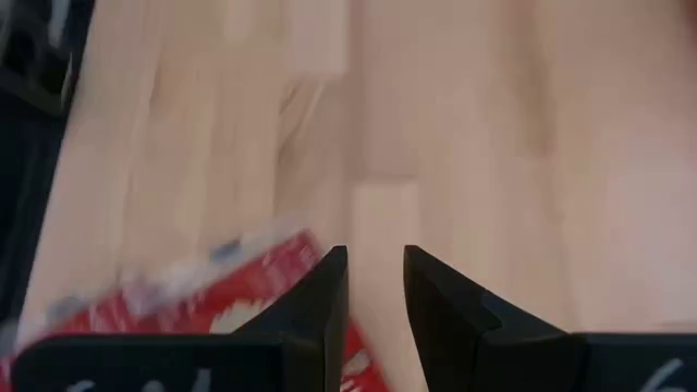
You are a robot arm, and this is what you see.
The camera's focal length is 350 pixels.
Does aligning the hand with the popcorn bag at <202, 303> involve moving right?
No.
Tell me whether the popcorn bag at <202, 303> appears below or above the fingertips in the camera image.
Below.
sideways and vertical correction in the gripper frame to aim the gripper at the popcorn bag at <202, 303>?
Left: 93mm, down: 70mm.
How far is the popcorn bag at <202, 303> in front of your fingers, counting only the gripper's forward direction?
Approx. 70mm.
